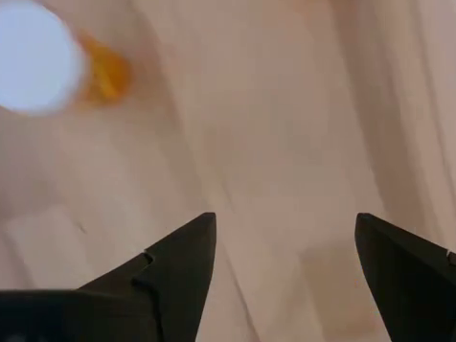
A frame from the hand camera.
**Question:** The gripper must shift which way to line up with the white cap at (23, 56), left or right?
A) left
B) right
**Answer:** A

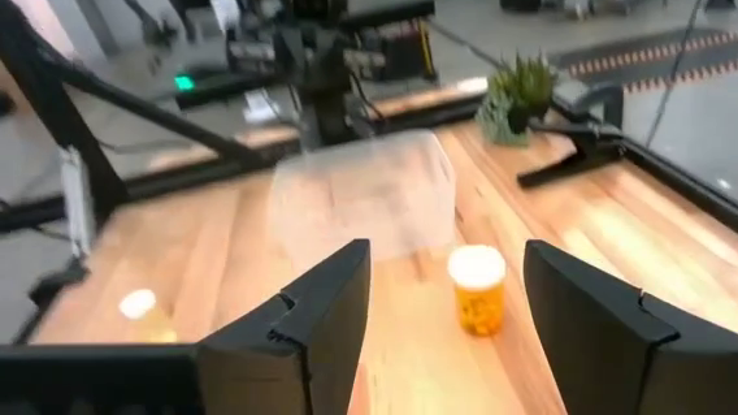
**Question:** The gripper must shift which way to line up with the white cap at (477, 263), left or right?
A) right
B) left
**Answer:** A

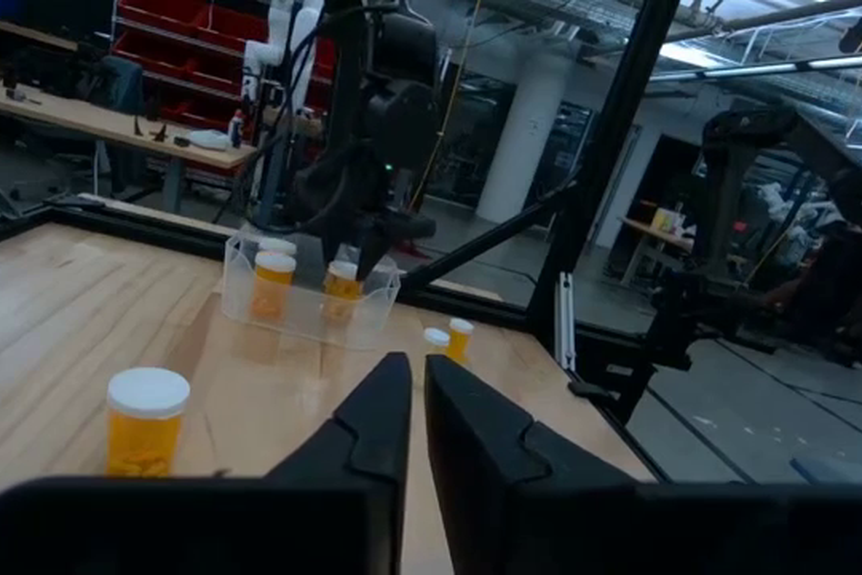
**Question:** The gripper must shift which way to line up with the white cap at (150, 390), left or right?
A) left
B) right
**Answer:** A

